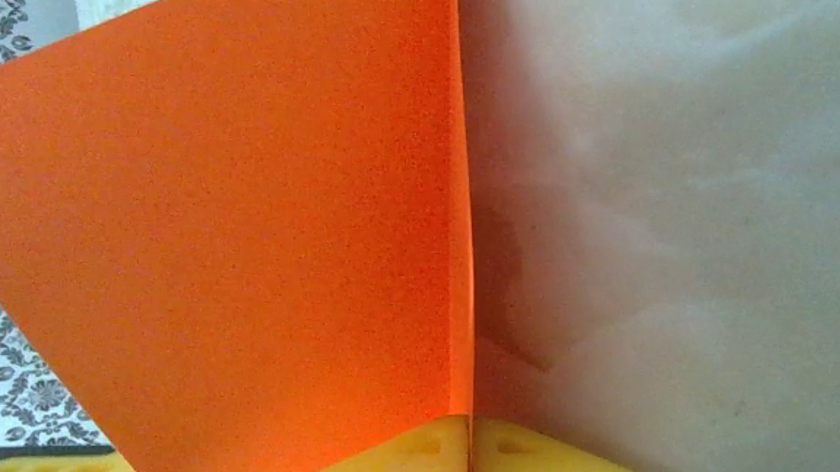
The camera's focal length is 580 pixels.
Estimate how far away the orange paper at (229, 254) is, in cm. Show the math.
Real span ≈ 7.2 cm
Edge pixels: (30, 336), (465, 158)
Span in the image = √((465 − 30)² + (336 − 158)²) = 470 px
Distance from the camera = focal length × real span / span in the image = 580 × 7.2 / 470 = 8.9 cm
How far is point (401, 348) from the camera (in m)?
0.10
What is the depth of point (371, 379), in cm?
10.0
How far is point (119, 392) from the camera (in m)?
0.09
